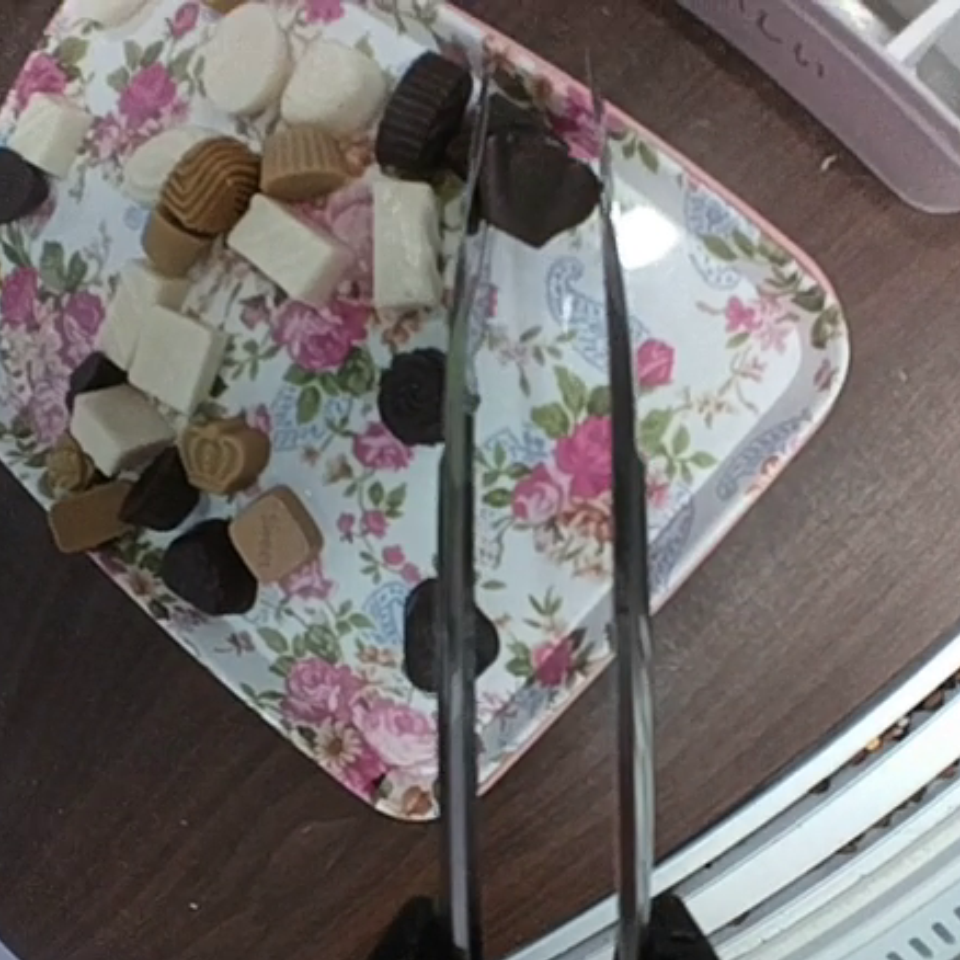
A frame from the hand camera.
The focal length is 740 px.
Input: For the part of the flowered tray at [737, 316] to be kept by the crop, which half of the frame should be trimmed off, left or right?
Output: Left.
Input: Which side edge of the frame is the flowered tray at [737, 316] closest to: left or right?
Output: Right.
